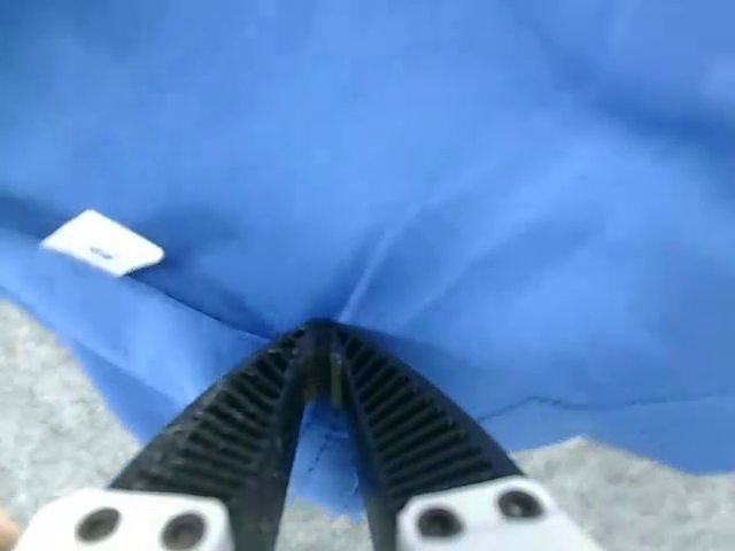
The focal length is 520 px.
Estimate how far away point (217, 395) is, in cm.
10.2
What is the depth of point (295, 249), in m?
0.127
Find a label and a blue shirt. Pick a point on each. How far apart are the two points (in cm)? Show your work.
Label: at (101, 243), depth ≈ 12.7 cm
Blue shirt: at (459, 148), depth ≈ 11.6 cm
Gap across the image ≈ 8.7 cm
Depth gap = 12.7 - 11.6 = 1.1 cm
Distance = √(gap across the image² + depth gap²) = √(8.7² + 1.1²) = 8.8 cm
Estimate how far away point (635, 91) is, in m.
0.107
